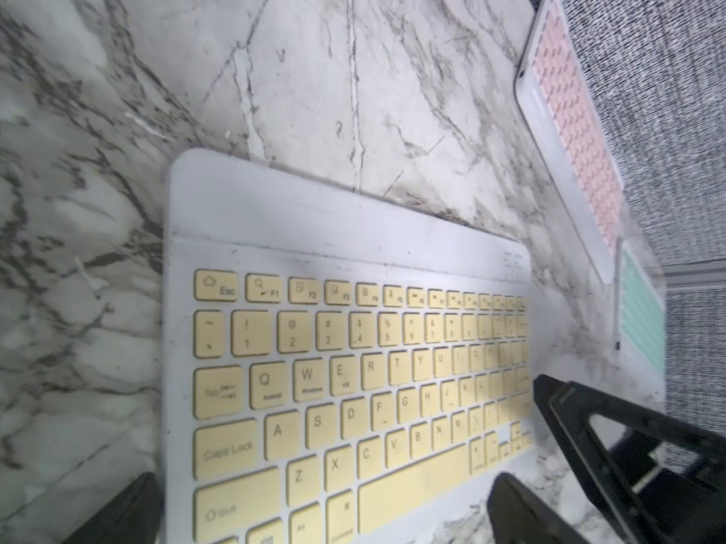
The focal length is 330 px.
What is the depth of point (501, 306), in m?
0.21
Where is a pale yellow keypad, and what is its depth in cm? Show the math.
Pixel: (209, 320)
Edges: (209, 311), (209, 357)
Apparent size = 357 - 311 = 46 px
Physical size: about 1.3 cm
Distance = focal length * physical size / apparent size = 330 * 1.3 / 46 = 9.3 cm
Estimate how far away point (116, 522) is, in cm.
7.6
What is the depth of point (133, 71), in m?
0.10
